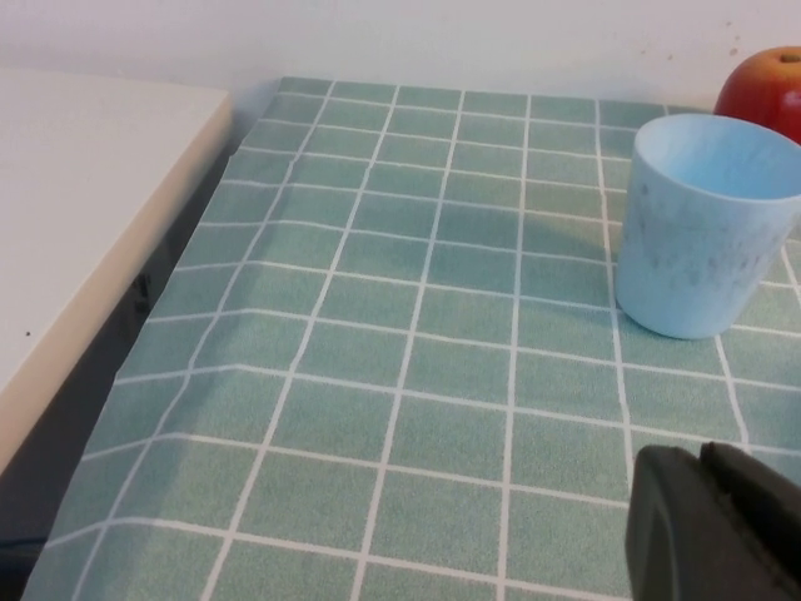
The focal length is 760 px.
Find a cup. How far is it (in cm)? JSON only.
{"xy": [714, 212], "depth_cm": 32.4}
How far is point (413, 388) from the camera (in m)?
0.350
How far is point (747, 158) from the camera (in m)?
0.376
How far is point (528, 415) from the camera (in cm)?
34.0
